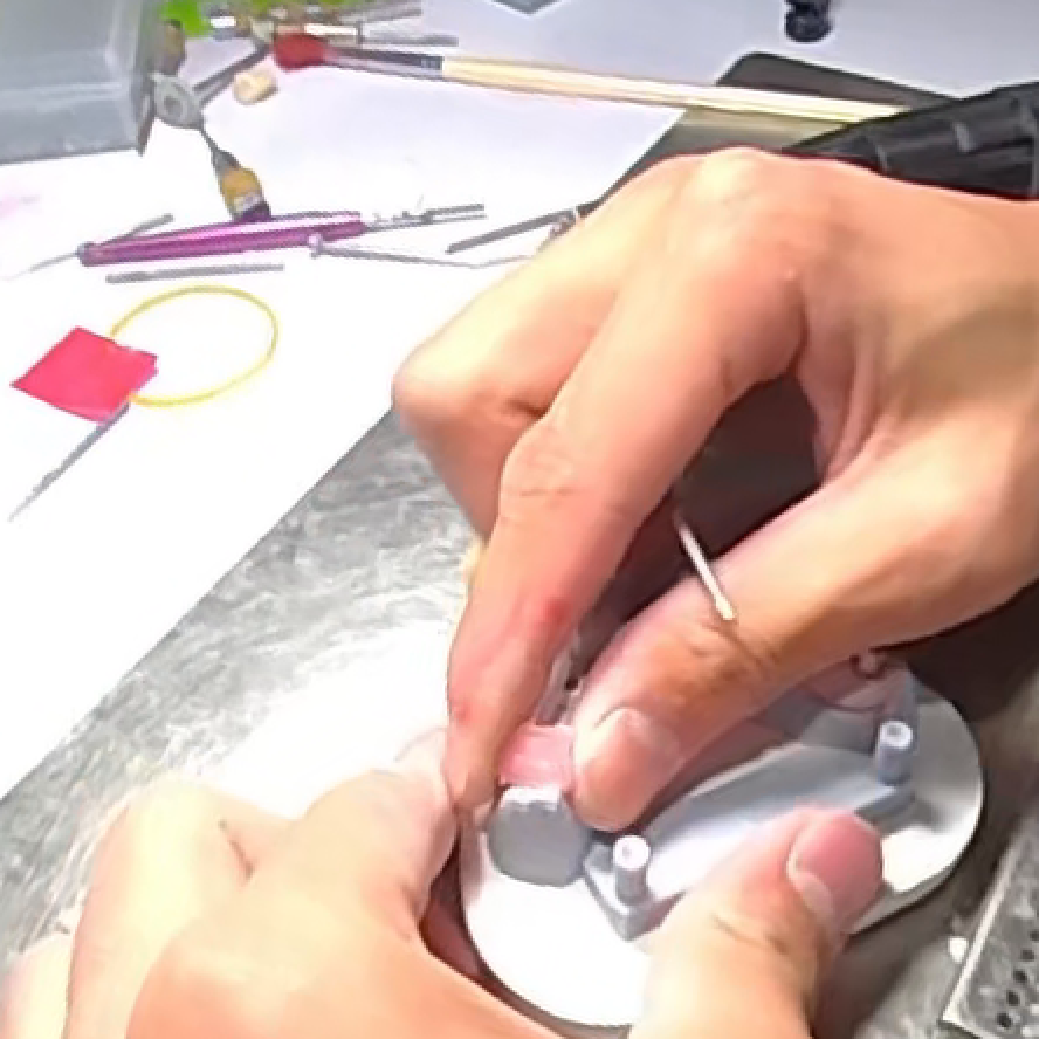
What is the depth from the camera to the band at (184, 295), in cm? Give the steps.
Edges: (107, 332), (281, 332)
True size across the view ≈ 4.1 cm
Size in pixels = 281 - 107 = 174 px
Focal length ≈ 1430 px
Depth = focal length * true size / size in pixels = 1430 * 4.1 / 174 = 33.7 cm
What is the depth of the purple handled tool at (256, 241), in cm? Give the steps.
Edges: (45, 260), (484, 216)
True size across the view ≈ 10.9 cm
Size in pixels = sqrt((484 - 45)^2 + (260 - 216)^2) = 441 px
Depth = focal length * true size / size in pixels = 1430 * 10.9 / 441 = 35.3 cm
